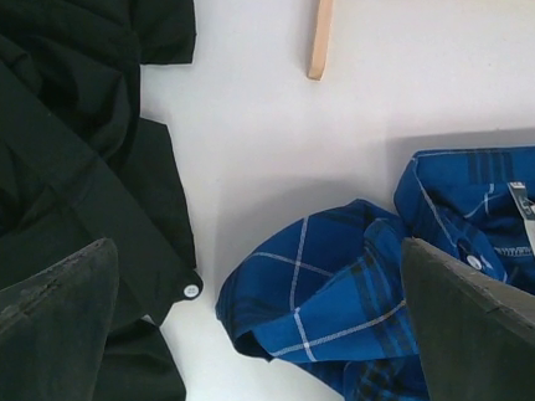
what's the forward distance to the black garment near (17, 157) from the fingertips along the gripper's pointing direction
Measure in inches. 5.8 in
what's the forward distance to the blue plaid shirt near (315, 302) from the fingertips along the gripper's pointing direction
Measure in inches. 2.6 in
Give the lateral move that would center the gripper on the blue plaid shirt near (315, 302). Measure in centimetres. right by 3.5 cm
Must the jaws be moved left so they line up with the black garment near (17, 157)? yep
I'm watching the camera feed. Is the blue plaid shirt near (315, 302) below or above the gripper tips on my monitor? below
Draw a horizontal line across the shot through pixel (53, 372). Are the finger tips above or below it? above
